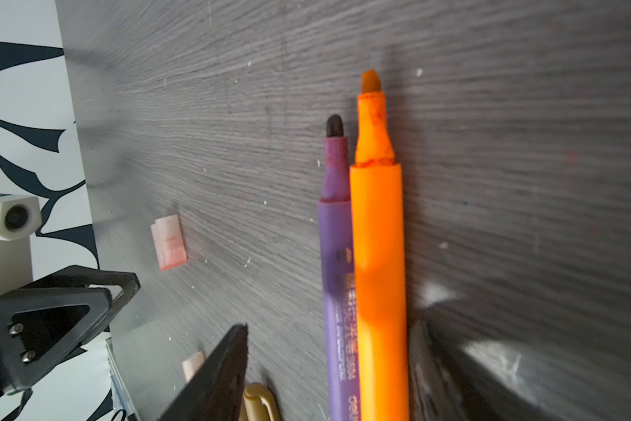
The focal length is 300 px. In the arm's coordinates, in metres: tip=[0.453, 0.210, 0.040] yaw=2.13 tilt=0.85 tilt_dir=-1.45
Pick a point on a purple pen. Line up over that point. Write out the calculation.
Purple pen: at (336, 206)
Going straight down, the gripper lands at: (343, 327)
Gap right in the image ≈ -0.004 m
Gap up in the image ≈ 0.039 m
Image right, in the arm's axes = (cos(yaw), sin(yaw)) = (cos(2.13), sin(2.13)) = (-0.531, 0.848)
Image up, in the arm's axes = (-sin(yaw), cos(yaw)) = (-0.848, -0.531)
Move = gap right × image right + gap up × image up = -0.004 × (-0.531, 0.848) + 0.039 × (-0.848, -0.531) = (-0.031, -0.024) m
New position = tip + move = (0.453, 0.210) + (-0.031, -0.024) = (0.422, 0.186) m
Length of the move = √((-0.031)² + (-0.024)²) = 0.039 m
Already lined up (within 0.02 m)? 0.039 ≥ 0.02, so no
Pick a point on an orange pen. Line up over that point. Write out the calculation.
Orange pen: at (377, 171)
Going straight down, the gripper lands at: (343, 327)
Gap right in the image ≈ 0.013 m
Gap up in the image ≈ 0.051 m
Image right, in the arm's axes = (cos(yaw), sin(yaw)) = (cos(2.13), sin(2.13)) = (-0.531, 0.848)
Image up, in the arm's axes = (-sin(yaw), cos(yaw)) = (-0.848, -0.531)
Move = gap right × image right + gap up × image up = 0.013 × (-0.531, 0.848) + 0.051 × (-0.848, -0.531) = (-0.050, -0.016) m
New position = tip + move = (0.453, 0.210) + (-0.050, -0.016) = (0.403, 0.194) m
Length of the move = √((-0.050)² + (-0.016)²) = 0.052 m
Already lined up (within 0.02 m)? 0.052 ≥ 0.02, so no
